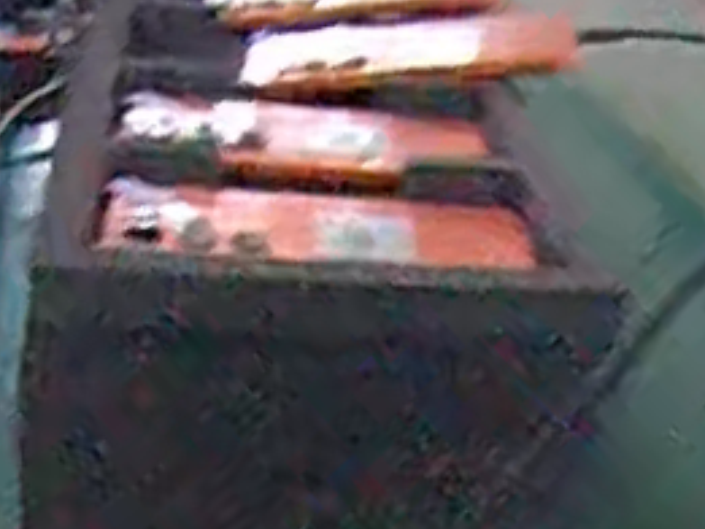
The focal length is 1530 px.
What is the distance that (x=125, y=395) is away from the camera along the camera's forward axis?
1.888 ft

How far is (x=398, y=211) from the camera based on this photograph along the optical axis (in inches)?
25.35

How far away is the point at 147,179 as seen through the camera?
648 mm

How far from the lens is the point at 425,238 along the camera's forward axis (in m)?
0.62

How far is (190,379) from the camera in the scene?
57.3 cm

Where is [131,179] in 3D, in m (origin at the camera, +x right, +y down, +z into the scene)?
(-0.092, -0.035, 0.638)

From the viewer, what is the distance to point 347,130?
2.362ft

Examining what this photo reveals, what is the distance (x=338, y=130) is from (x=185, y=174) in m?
0.09

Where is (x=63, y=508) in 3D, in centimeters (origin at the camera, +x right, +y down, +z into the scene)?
(-11.1, 9.3, 57.9)

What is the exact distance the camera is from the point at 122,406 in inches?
22.67

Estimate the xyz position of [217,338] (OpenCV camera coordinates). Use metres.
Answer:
(-0.050, 0.028, 0.570)

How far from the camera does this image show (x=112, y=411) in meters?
0.58

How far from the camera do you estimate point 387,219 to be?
636mm
